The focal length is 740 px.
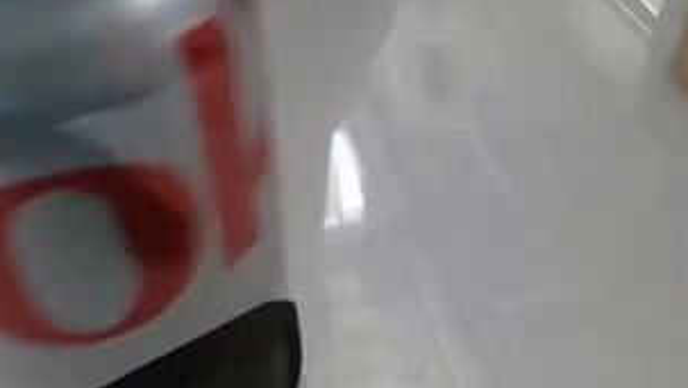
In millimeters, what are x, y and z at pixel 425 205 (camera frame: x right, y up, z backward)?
(27, -4, -236)

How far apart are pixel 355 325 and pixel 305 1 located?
18.2cm

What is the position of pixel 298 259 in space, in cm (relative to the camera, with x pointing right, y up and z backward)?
(-1.2, -1.9, -21.9)

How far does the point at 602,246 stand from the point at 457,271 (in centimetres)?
4.8

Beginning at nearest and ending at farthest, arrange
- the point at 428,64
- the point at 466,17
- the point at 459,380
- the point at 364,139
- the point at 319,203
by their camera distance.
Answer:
the point at 459,380, the point at 319,203, the point at 364,139, the point at 428,64, the point at 466,17

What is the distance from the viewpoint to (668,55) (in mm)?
306

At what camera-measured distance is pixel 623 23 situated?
1.070 feet

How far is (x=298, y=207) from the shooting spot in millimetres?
236

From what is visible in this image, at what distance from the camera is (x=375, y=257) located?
219mm

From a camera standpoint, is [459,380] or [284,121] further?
[284,121]

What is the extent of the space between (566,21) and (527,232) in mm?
143

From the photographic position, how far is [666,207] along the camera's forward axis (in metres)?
0.233

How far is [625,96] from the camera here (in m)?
0.282

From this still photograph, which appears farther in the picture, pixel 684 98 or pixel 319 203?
pixel 684 98

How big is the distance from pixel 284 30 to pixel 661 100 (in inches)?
6.18

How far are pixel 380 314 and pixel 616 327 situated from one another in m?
0.066

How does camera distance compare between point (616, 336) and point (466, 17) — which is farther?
point (466, 17)

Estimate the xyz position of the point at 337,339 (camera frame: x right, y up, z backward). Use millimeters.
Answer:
(-1, -38, -198)

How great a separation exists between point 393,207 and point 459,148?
39 mm

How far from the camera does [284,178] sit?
0.810 feet

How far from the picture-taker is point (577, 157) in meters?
0.254

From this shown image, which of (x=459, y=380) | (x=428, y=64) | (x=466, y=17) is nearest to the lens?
(x=459, y=380)

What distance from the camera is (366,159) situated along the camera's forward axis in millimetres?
253
